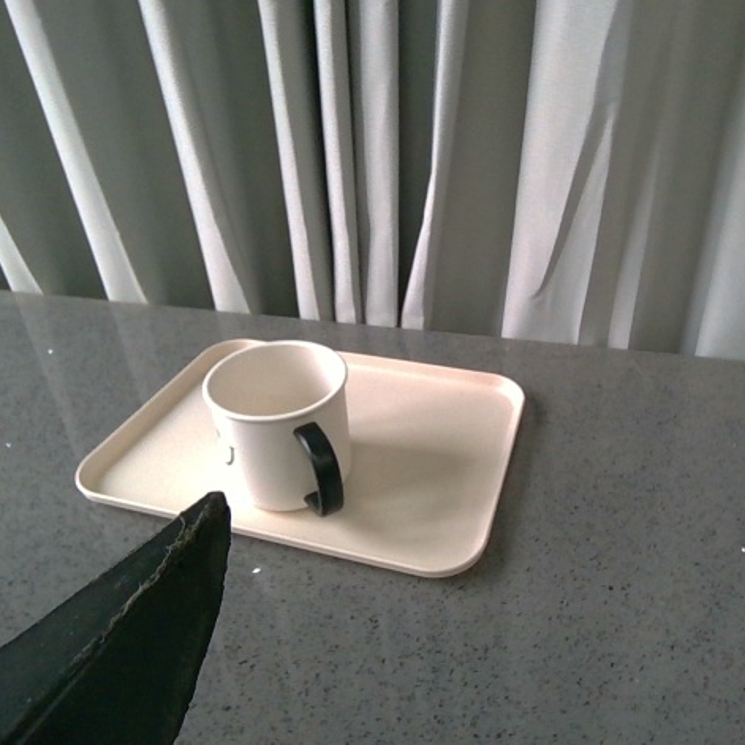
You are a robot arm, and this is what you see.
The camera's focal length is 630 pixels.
### Looking down the gripper's axis, how far ahead of the tips is the plate seen at <426, 462>? No need to be exact.
30 cm along the approach axis.

### Give the horizontal offset in the image from the fingertips to the plate seen at <426, 462>. No need to be exact.
Something like 2 cm to the left.

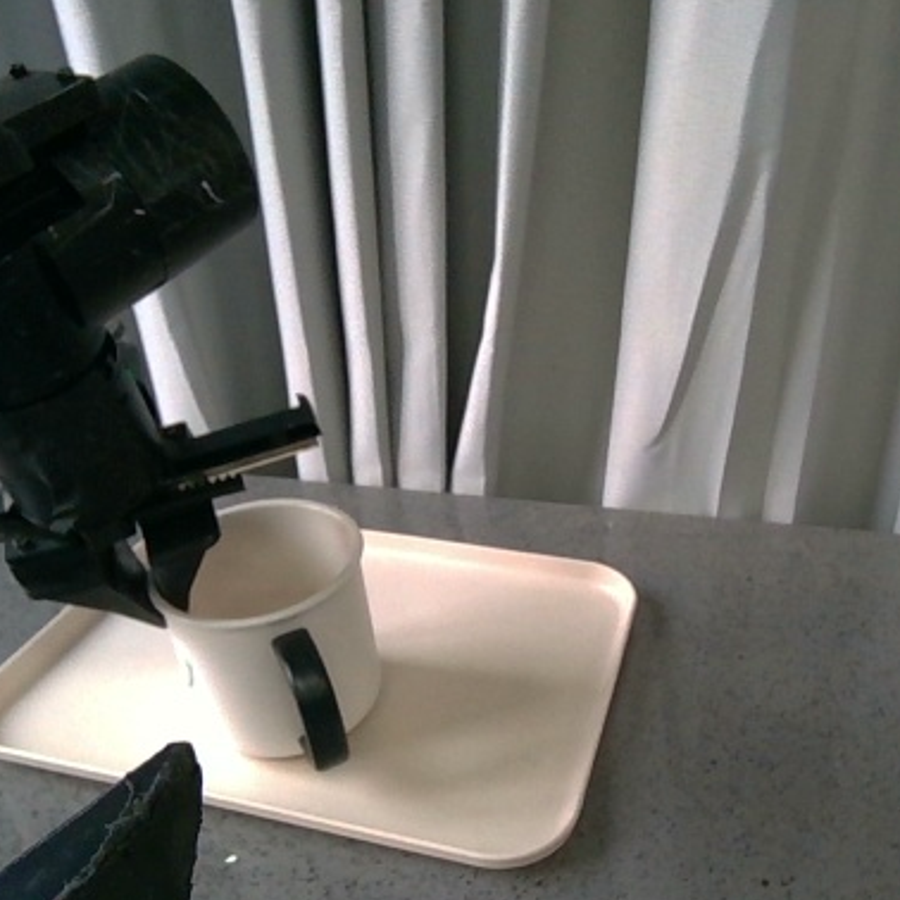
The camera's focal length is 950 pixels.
### Looking down the gripper's axis, how far ahead of the tips is the mug seen at <260, 639>? No need to be exact.
24 cm along the approach axis.

### Give the horizontal offset in the image from the fingertips to the mug seen at <260, 639>. No need to be exact.
Something like 11 cm to the left.

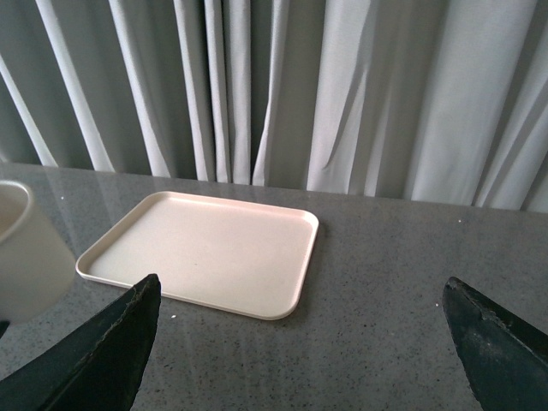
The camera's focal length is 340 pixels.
### Looking down the gripper's axis, how far ahead of the tips is the plate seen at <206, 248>? No need to be exact.
33 cm along the approach axis.

### Give the horizontal offset in the image from the fingertips to the plate. No need to be exact.
Something like 11 cm to the left.

